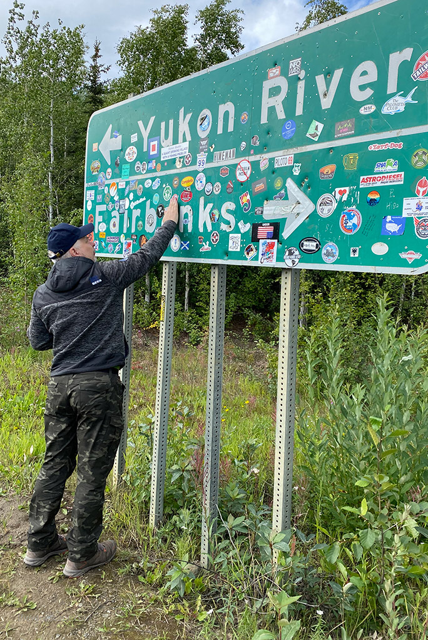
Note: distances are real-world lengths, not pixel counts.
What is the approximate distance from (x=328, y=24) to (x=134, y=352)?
6642mm

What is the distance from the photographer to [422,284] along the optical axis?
10.7m

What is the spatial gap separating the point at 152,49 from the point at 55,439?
47.1 ft

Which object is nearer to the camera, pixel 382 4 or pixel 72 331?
pixel 382 4

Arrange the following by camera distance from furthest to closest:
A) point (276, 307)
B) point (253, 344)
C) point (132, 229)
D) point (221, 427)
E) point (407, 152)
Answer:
point (276, 307) → point (253, 344) → point (221, 427) → point (132, 229) → point (407, 152)

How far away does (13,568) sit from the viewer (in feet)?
9.55

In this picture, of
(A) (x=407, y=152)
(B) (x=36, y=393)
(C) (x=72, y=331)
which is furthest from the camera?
(B) (x=36, y=393)

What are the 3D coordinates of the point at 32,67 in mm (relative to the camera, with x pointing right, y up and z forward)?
(-5539, 7712, 15008)

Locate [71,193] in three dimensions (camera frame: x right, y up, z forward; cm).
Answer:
(-537, 476, 1850)

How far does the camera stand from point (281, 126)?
7.53 feet

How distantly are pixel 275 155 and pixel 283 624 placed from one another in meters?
1.98

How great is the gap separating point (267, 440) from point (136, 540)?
1356 millimetres

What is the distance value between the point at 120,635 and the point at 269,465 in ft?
5.01

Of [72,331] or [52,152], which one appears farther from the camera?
[52,152]

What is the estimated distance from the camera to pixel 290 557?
7.03 feet

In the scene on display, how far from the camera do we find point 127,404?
3.66 metres

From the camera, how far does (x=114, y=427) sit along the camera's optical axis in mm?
2789

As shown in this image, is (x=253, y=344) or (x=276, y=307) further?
(x=276, y=307)

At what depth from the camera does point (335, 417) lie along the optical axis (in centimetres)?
255

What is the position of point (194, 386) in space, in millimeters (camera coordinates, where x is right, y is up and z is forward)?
(-235, -821, 6066)

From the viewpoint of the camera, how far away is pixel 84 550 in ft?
9.05

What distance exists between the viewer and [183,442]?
3576 millimetres

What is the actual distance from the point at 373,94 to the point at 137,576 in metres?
2.73
